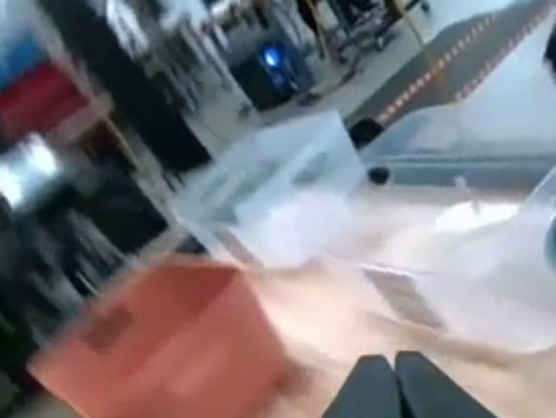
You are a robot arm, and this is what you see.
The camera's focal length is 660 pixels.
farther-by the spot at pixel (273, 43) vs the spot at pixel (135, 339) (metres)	4.039
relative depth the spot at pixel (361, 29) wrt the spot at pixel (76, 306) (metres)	3.670
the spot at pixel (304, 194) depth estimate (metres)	0.600
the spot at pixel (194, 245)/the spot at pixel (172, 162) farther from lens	spot at pixel (172, 162)
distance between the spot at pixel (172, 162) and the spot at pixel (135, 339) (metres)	3.500
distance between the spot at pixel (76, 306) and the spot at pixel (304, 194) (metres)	0.366
